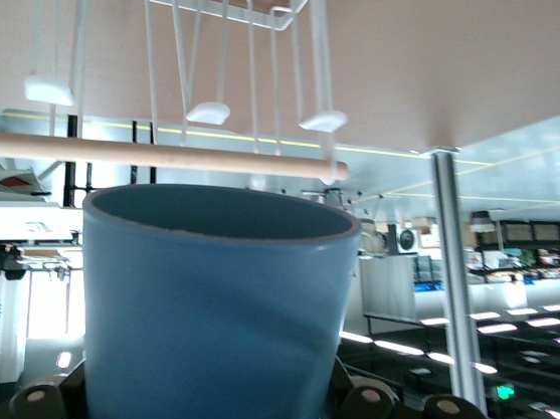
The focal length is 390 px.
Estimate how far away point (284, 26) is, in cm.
36.7
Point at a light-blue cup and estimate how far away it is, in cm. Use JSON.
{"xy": [219, 303], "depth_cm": 8.0}
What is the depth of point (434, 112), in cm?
62.7
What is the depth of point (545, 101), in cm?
59.6
